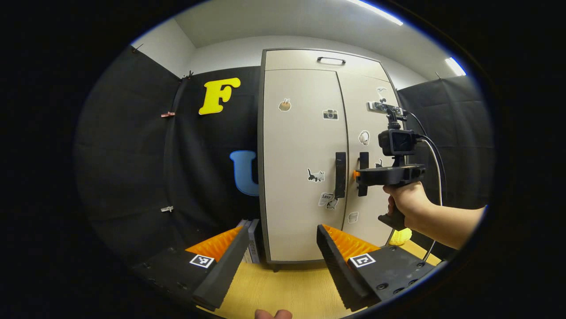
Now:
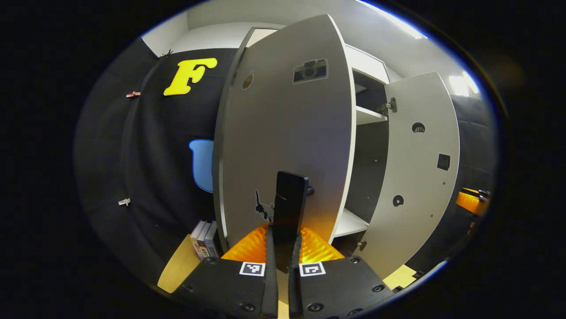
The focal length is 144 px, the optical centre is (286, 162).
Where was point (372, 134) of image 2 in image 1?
hidden
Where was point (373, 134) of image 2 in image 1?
hidden
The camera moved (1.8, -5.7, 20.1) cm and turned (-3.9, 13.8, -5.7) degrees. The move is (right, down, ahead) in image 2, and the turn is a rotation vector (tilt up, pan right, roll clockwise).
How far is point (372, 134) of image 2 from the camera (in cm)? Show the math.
In image 1: hidden, so can't triangulate
Depth ≈ 43.7 cm
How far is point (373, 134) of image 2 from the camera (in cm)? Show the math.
In image 1: hidden, so can't triangulate
Depth ≈ 43.3 cm
